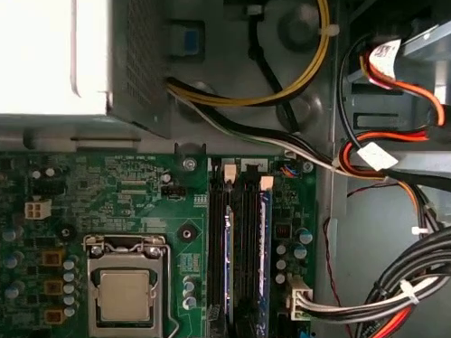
Query: At a constant speed, which of the processor at (126, 296) or the power supply at (20, 41) would the camera reach sooner if heading straight for it?
A. the power supply B. the processor
Result: A
Query: If the power supply at (20, 41) were perfectly sharp in this shot, would any blur on the processor at (126, 296) come from it being behind the focus or in front of the focus?
A. behind the focus B. in front of the focus
Result: A
